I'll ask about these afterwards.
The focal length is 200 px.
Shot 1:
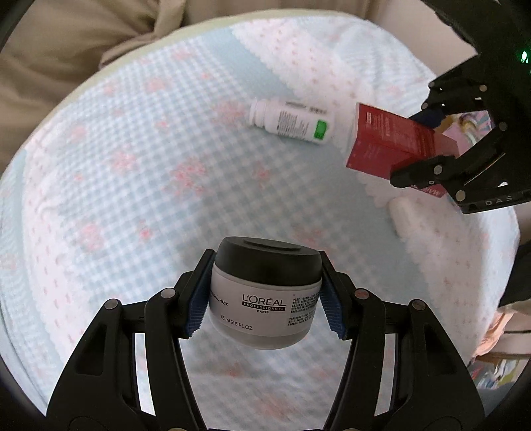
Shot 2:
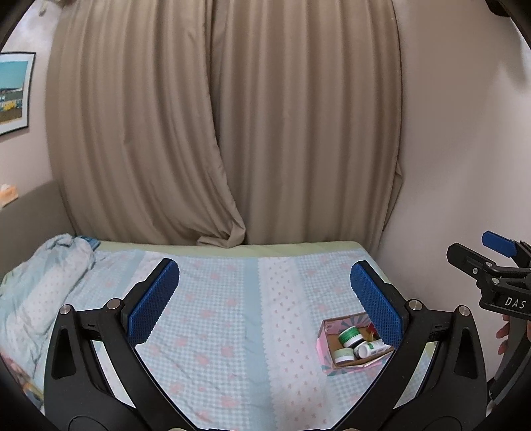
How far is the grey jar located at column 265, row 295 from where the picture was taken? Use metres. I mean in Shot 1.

0.081 meters

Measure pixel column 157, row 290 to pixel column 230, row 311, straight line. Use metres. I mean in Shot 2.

0.724 meters

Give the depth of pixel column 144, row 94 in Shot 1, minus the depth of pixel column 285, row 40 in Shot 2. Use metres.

-0.426 meters

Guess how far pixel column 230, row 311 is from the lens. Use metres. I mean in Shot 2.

0.706 meters

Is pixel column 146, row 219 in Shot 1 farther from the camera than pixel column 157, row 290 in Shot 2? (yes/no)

yes

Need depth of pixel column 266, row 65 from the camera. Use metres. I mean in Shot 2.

0.751 meters

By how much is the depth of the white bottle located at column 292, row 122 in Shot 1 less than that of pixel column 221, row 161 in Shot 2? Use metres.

0.647 meters

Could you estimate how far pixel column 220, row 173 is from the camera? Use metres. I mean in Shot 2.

0.906 meters

